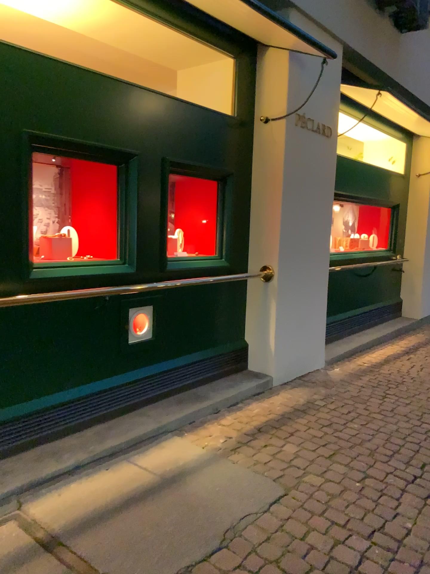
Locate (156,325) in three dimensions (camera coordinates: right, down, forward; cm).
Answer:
(-41, 32, 339)

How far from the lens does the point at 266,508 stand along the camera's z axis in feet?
7.48

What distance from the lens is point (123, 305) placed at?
3.14 meters

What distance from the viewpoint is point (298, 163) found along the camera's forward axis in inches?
166

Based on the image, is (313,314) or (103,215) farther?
(313,314)

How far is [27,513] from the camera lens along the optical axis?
83.5 inches

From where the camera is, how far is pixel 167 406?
11.0 ft

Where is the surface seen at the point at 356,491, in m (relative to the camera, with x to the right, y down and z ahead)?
(0.76, 1.13, 2.52)

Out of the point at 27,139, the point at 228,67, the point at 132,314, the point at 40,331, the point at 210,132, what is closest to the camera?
the point at 27,139

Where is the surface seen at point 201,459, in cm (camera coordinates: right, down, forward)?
(-7, 103, 271)

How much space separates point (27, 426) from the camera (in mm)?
2621

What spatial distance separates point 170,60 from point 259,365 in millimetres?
2707

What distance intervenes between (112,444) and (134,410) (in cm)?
43

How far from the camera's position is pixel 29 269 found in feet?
8.46

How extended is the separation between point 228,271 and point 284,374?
3.54 feet

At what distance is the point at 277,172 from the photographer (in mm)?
3920

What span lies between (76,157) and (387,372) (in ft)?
11.8

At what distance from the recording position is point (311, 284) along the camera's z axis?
4.57 meters

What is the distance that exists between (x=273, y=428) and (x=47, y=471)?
1.48 metres

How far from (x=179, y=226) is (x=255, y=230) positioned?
0.67 meters

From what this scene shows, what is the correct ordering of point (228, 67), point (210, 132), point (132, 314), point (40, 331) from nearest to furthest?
1. point (40, 331)
2. point (132, 314)
3. point (210, 132)
4. point (228, 67)

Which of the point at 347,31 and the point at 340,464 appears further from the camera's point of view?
the point at 347,31

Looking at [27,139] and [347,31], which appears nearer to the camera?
[27,139]
